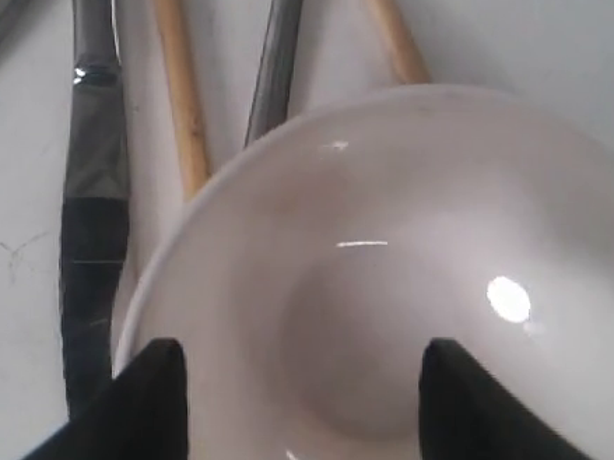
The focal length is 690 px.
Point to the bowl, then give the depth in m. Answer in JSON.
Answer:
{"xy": [453, 250], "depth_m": 0.167}

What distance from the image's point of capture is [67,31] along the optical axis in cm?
15.7

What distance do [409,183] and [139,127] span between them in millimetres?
64

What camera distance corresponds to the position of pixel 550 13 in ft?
0.648

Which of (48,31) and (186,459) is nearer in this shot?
(186,459)

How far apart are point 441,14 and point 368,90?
0.105 ft

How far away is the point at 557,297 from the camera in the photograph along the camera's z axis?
0.163m

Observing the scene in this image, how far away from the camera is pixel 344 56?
0.176 m

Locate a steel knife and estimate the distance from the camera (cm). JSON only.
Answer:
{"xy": [93, 165], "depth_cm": 15.6}

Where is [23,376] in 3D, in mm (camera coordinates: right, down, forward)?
(-61, 32, 150)

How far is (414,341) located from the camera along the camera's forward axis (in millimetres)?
170

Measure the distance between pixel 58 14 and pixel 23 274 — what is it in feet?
0.196

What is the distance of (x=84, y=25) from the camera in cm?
15.6

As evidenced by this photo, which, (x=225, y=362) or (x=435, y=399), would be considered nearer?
(x=435, y=399)

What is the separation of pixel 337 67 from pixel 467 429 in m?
0.107

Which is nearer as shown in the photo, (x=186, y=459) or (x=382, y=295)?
(x=186, y=459)

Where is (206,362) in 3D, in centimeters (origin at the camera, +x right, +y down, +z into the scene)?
(-2.1, 2.7, 14.3)

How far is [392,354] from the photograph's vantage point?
16.8 cm

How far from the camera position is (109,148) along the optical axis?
0.157m
